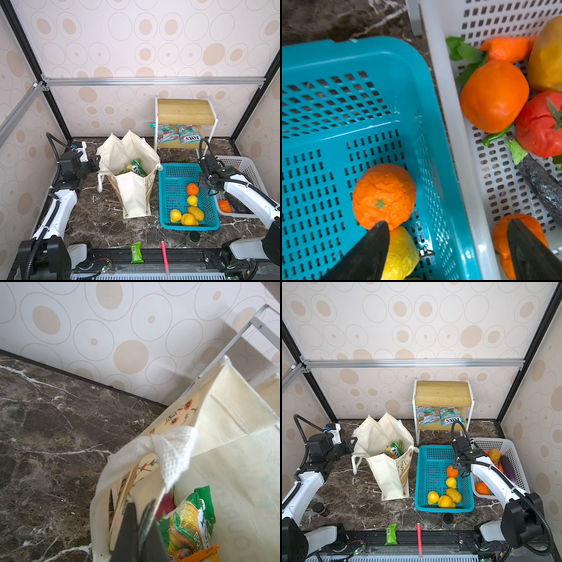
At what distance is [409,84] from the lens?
14.2 centimetres

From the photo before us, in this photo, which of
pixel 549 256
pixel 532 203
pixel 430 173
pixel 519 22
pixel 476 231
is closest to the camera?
pixel 549 256

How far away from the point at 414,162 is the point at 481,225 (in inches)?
4.75

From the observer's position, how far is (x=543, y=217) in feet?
0.67

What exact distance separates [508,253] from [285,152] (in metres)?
0.29

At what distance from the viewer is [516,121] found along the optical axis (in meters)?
0.19

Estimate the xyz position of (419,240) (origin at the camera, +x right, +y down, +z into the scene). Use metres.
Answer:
(-0.001, 0.126, 0.215)

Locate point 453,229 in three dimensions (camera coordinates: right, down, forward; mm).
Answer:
(25, 63, 115)

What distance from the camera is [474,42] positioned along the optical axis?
0.20 m

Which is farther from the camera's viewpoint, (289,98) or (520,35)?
(520,35)

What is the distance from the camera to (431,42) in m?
0.13

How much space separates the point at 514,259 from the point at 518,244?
0.01 metres

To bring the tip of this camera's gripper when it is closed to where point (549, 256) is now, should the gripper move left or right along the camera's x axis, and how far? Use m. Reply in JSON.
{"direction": "right", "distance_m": 0.037}

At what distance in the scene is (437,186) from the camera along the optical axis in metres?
0.14

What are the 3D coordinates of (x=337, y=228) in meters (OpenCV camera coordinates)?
(-0.104, 0.105, 0.220)

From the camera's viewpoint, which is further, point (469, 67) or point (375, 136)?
point (375, 136)

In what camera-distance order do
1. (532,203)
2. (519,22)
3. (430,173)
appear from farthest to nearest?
(532,203)
(519,22)
(430,173)

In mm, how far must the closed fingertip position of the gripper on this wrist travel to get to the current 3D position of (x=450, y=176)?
34

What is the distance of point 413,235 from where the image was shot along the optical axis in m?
0.22

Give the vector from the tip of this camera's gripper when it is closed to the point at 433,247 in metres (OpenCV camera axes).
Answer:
(0.002, 0.086, 0.118)

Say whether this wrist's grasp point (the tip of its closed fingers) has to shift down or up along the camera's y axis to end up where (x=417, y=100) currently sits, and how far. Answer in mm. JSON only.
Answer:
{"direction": "up", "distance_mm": 80}

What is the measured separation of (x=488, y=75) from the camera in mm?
158

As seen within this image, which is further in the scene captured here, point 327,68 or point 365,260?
point 327,68

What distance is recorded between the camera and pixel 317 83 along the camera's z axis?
142 mm

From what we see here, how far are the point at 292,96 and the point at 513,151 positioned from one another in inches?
9.62

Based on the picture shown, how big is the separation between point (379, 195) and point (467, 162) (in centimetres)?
9.9

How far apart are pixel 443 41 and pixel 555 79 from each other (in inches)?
5.75
